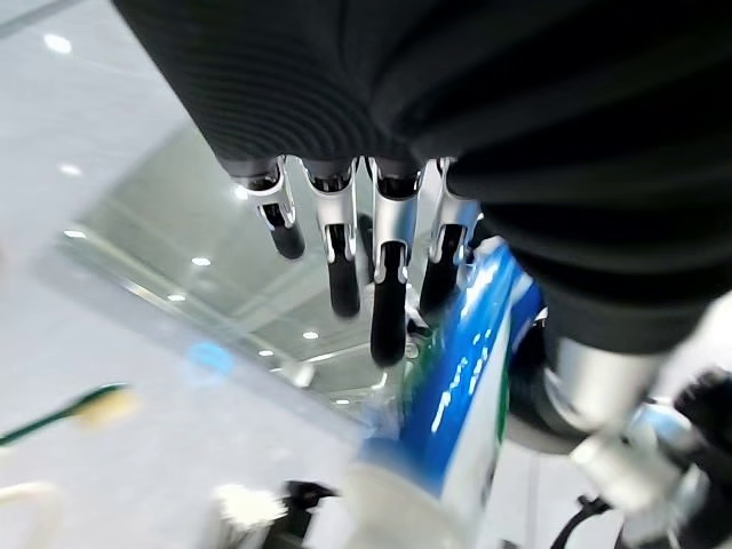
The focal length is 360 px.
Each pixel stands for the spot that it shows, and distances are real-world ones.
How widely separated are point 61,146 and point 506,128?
579mm

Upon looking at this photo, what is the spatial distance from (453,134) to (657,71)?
0.029 m

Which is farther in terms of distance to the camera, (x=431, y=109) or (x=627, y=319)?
(x=627, y=319)

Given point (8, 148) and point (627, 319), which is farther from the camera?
point (8, 148)

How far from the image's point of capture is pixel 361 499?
0.423 ft

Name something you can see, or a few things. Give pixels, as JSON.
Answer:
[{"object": "tube", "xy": [469, 376]}, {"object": "green toothbrush", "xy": [68, 414]}]

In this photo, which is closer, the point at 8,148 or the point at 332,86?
the point at 332,86

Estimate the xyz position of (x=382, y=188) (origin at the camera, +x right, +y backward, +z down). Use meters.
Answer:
(0.003, -0.133, -0.040)

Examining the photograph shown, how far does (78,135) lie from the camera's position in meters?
0.456

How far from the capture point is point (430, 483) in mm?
123

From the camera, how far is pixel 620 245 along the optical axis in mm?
71

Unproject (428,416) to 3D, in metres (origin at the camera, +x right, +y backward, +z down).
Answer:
(0.019, -0.130, 0.044)

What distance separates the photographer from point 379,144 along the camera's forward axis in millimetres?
77

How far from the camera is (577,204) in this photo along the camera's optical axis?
76 mm

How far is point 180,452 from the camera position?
0.432m

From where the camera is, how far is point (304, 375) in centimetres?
56.8

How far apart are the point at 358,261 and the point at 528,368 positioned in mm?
117

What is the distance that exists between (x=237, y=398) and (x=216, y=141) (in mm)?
468
